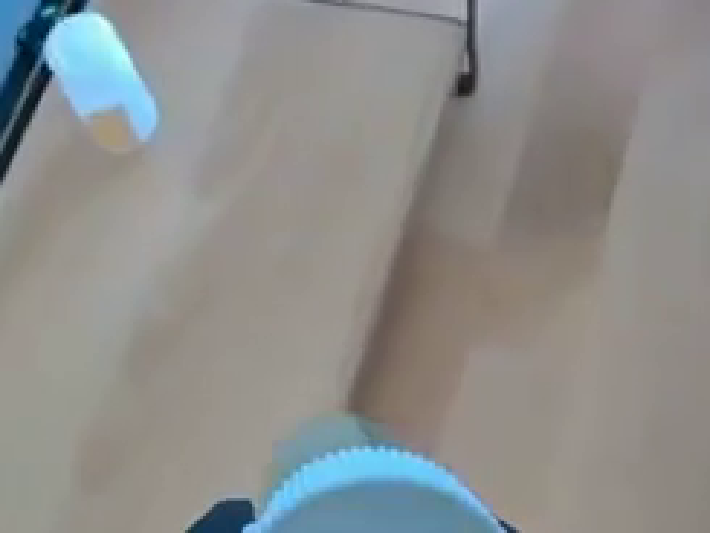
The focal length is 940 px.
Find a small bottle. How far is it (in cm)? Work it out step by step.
Pixel: (88, 59)
Endpoints: (67, 19), (135, 147)
Apparent size = sqrt((135 - 67)^2 + (147 - 19)^2) = 145 px
Actual size: about 6.6 cm
Depth = focal length * actual size / apparent size = 940 * 6.6 / 145 = 42.8 cm
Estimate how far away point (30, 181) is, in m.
0.455
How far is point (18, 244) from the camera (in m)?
0.444
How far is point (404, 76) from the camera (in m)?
0.437
